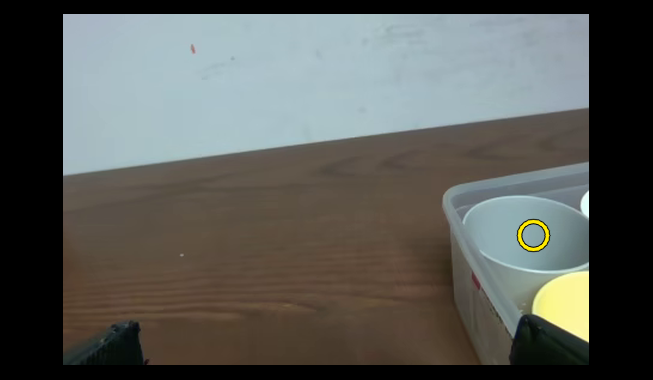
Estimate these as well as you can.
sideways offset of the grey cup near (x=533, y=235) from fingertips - right: 148 mm
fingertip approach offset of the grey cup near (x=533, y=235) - 160 mm
